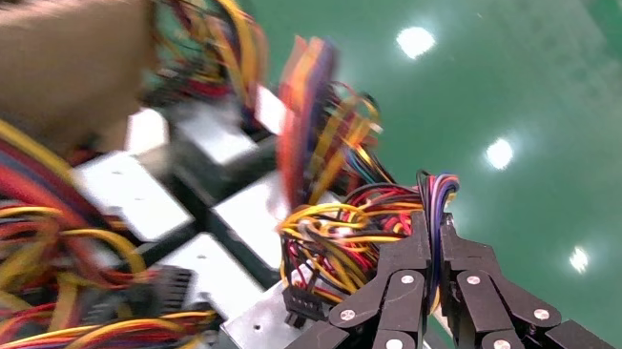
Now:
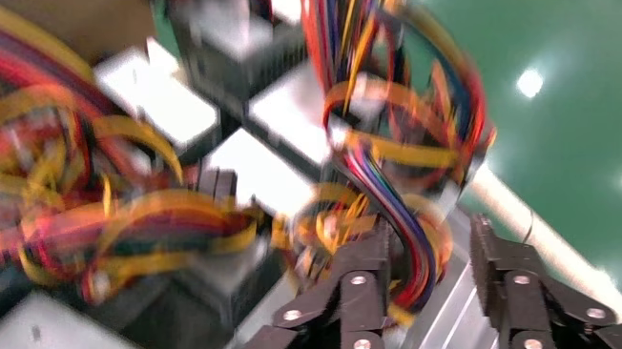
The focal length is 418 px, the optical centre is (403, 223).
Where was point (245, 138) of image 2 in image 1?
[207, 242]
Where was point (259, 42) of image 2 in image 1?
[238, 152]
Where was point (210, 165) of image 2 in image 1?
[171, 264]
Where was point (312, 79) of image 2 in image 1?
[280, 192]
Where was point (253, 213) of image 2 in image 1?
[204, 313]
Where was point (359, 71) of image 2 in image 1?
[322, 193]
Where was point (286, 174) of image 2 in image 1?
[241, 276]
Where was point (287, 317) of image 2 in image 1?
on the gripper
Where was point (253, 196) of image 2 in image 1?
[205, 298]
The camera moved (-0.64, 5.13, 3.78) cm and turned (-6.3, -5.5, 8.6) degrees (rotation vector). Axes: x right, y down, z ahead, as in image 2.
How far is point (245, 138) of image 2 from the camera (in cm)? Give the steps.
In image 1: (207, 242)
Lens distortion: small
Without the rotation = (207, 242) rotated by (6.3, 5.5, -8.6) degrees = (256, 221)
Parallax in y = 221 - 138 = 83 px
Pixels from centre = 221 - 223 = -2 px
Depth = (focal length * move down - pixels from centre * move ahead) / parallax = (418 * 5.13 - (-2) * 3.78) / 83 = (2144.34 - (-7.56)) / 83 = 2151.9 / 83 = 25.9 cm
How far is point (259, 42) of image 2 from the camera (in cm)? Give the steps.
In image 1: (238, 152)
Lens distortion: small
Without the rotation = (238, 152) rotated by (6.3, 5.5, -8.6) degrees = (268, 130)
Parallax in y = 130 - 42 = 88 px
Pixels from centre = 130 - 223 = -93 px
Depth = (focal length * move down - pixels from centre * move ahead) / parallax = (418 * 5.13 - (-93) * 3.78) / 88 = (2144.34 - (-351.54)) / 88 = 2495.88 / 88 = 28.4 cm
